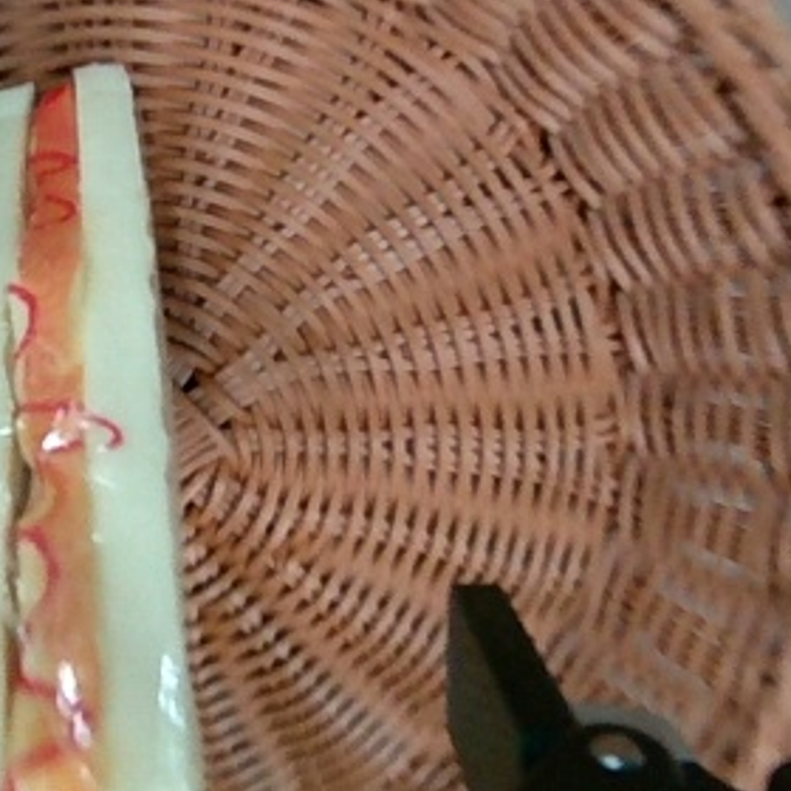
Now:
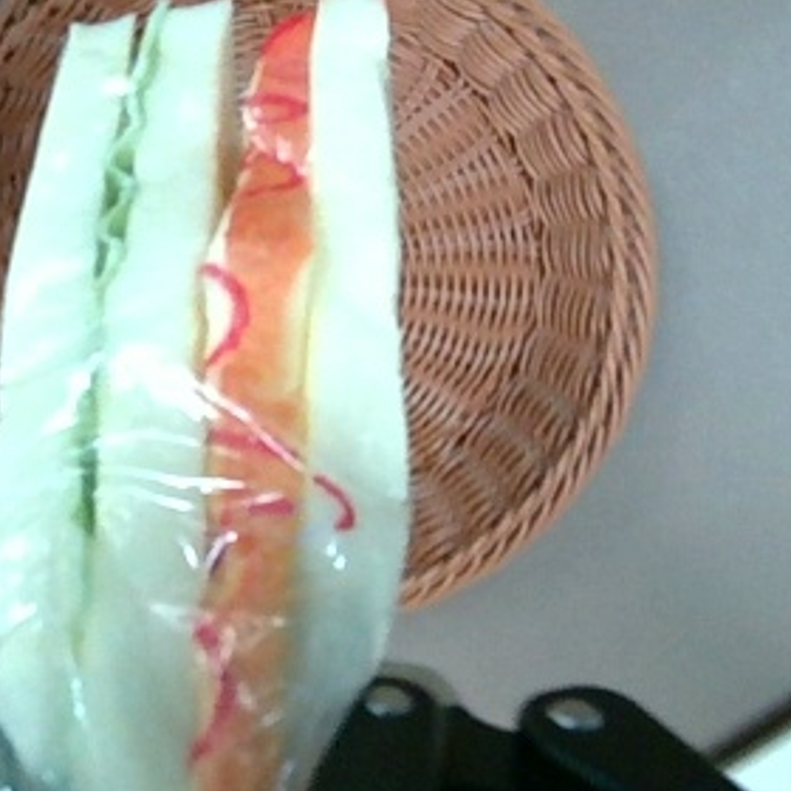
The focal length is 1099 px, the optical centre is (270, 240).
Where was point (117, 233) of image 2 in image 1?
moved
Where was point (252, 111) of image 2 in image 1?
moved
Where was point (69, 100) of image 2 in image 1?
moved
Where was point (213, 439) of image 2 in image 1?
moved
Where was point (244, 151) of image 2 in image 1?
moved
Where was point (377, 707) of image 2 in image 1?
on the gripper
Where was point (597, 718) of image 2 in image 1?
on the gripper
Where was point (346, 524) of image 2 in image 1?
moved
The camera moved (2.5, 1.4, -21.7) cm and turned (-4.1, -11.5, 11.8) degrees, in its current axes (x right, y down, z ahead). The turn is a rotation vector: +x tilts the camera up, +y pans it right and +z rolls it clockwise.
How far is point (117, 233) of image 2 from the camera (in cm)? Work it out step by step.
In image 1: it moved, so can't triangulate
Depth ≈ 12.5 cm
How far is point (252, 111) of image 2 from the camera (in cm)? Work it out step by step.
In image 1: it moved, so can't triangulate
Depth ≈ 13.7 cm
